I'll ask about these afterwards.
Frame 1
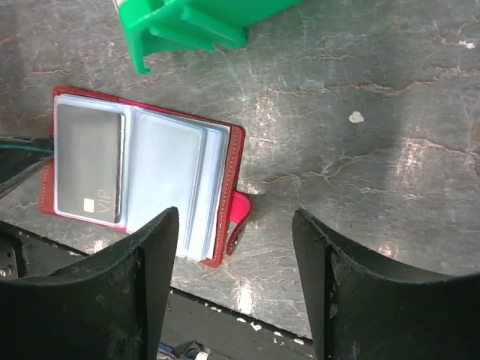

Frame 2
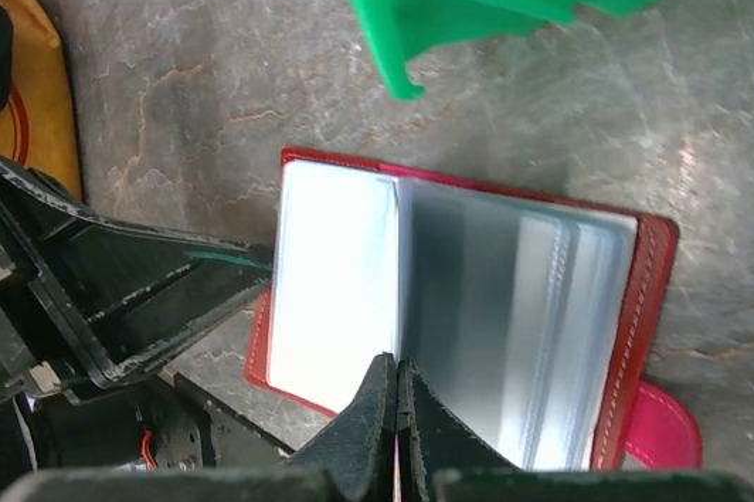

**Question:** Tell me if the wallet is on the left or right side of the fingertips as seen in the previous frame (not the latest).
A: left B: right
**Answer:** A

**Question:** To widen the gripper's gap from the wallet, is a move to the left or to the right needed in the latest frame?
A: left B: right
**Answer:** A

